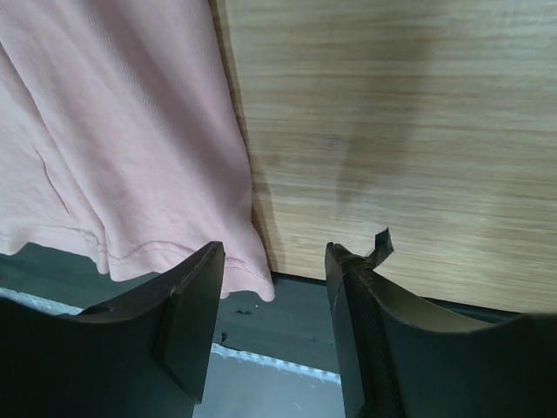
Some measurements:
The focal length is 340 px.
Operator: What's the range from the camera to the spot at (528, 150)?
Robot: 11.4 cm.
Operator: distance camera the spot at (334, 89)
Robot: 12.0 cm.
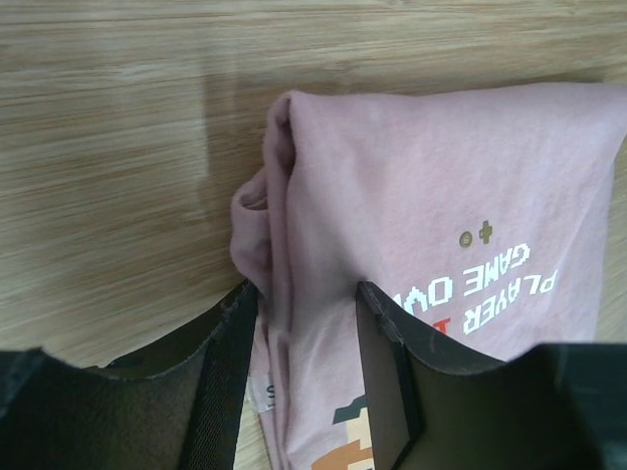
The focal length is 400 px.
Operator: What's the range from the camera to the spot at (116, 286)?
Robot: 12.4 cm.
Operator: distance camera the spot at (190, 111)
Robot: 11.9 cm.
